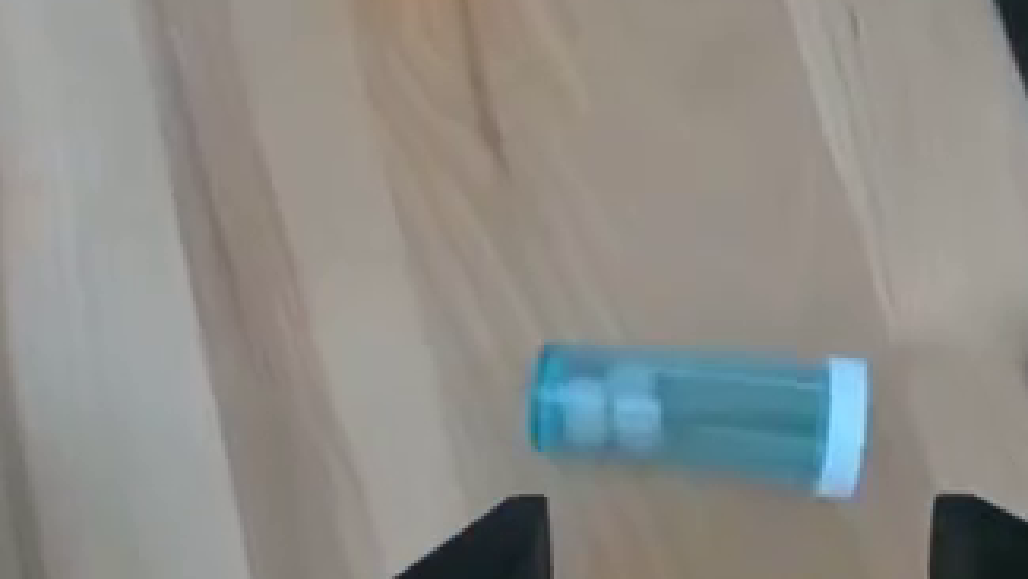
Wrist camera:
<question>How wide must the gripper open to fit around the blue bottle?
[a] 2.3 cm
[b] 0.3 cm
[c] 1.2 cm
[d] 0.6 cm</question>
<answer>a</answer>
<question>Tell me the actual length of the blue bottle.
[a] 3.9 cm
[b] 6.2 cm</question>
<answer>b</answer>
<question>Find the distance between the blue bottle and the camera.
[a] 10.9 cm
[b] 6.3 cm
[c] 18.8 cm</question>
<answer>c</answer>
